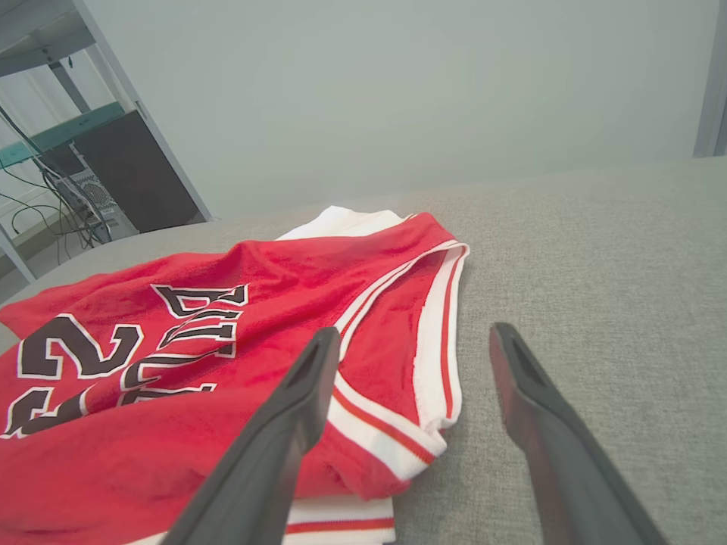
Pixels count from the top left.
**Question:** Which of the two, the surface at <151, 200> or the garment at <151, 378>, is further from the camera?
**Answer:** the surface at <151, 200>

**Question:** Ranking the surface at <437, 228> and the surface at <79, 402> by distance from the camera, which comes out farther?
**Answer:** the surface at <437, 228>

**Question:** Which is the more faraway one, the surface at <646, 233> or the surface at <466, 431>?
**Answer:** the surface at <646, 233>

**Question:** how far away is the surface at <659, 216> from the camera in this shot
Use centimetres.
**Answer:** 22.6 cm

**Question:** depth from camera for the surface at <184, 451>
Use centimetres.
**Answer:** 16.2 cm

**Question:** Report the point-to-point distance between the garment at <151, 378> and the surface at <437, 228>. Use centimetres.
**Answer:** 20.1 cm

